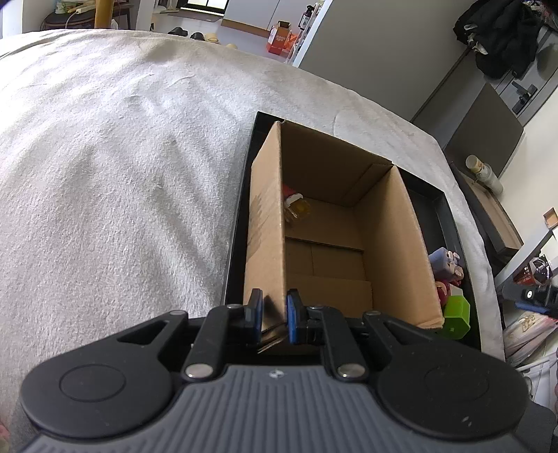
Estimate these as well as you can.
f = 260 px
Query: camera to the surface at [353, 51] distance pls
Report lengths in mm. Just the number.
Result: 1236
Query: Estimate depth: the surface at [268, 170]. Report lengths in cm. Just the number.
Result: 20.7
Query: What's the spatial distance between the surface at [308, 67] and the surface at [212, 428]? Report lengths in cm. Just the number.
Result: 171.8
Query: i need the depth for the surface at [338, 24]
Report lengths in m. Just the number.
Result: 1.099
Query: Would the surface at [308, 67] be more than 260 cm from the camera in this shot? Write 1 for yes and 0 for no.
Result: 0
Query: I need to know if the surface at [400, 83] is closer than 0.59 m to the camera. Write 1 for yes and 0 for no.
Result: 0
